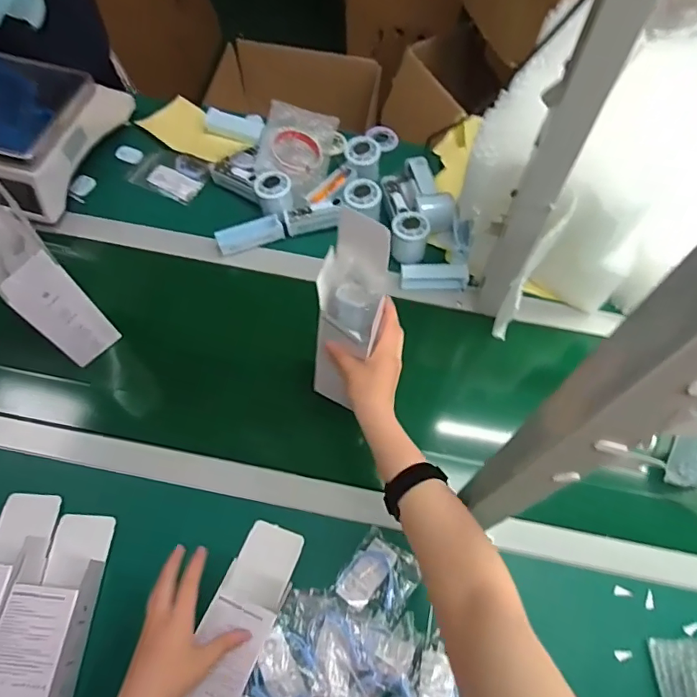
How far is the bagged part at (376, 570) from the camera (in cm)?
59.0
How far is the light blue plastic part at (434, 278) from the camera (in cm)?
74.6
